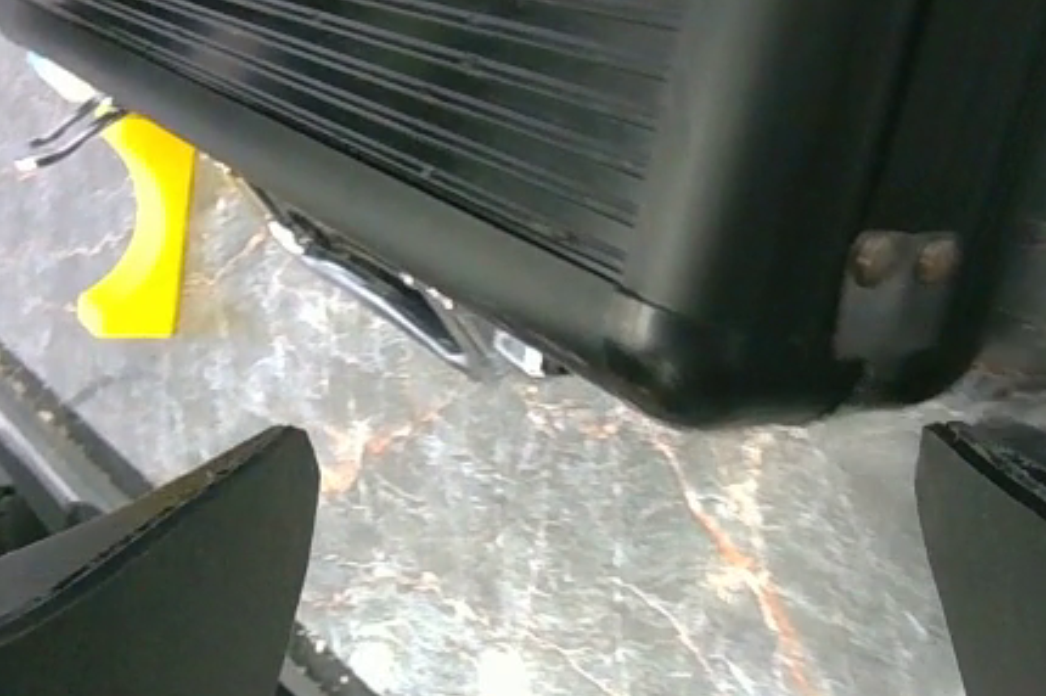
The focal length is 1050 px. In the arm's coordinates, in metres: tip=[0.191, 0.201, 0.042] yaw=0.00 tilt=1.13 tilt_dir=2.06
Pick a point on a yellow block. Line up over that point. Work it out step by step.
Yellow block: pixel (127, 310)
Spot straight below the gripper: (780, 435)
Error right in the picture ≈ -0.267 m
Error up in the picture ≈ 0.032 m
Picture right, in the arm's axes = (cos(yaw), sin(yaw)) = (cos(0.00), sin(0.00)) = (1.000, 0.000)
Picture up, in the arm's axes = (-sin(yaw), cos(yaw)) = (0.000, 1.000)
Move = error right × picture right + error up × picture up = -0.267 × (1.000, 0.000) + 0.032 × (0.000, 1.000) = (-0.267, 0.032) m
New position = tip + move = (0.191, 0.201) + (-0.267, 0.032) = (-0.076, 0.233) m
Length of the move = √((-0.267)² + 0.032²) = 0.269 m
Lined up already (within 0.02 m)? 0.269 ≥ 0.02, so no
